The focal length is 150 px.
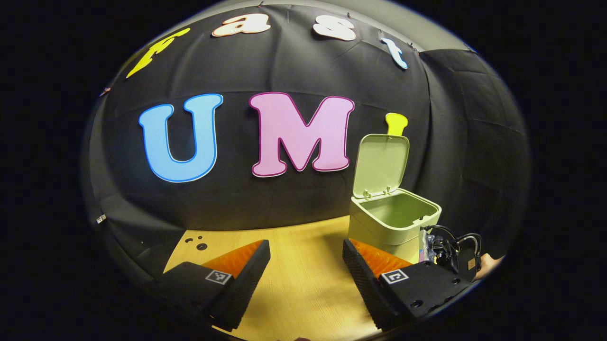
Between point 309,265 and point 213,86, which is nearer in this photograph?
point 213,86

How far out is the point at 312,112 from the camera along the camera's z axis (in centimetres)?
42.8

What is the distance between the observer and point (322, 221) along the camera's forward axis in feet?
2.224

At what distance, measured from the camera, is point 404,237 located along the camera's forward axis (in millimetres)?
217

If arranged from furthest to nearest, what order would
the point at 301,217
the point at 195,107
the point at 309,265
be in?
1. the point at 301,217
2. the point at 309,265
3. the point at 195,107

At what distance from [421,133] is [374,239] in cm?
75.8

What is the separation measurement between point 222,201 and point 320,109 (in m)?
0.491

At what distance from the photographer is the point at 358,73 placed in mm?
434

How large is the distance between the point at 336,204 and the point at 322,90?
511 millimetres

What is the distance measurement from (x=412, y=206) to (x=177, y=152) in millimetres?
744

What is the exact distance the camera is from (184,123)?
0.318 metres

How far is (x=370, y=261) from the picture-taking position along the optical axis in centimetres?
9.0

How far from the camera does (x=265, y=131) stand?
410mm

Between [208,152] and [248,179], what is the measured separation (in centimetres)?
16.3

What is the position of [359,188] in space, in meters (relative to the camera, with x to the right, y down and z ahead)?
(0.155, 0.046, 0.400)

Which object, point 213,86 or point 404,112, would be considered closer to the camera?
point 213,86

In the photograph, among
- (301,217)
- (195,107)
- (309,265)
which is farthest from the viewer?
(301,217)

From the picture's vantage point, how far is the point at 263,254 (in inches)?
4.56

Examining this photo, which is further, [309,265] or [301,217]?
[301,217]

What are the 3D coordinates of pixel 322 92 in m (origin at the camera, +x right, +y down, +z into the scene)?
(0.061, -0.295, 0.416)

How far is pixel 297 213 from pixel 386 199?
0.348m

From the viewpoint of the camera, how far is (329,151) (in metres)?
0.498

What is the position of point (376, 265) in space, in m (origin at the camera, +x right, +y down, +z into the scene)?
(0.053, 0.076, 0.082)
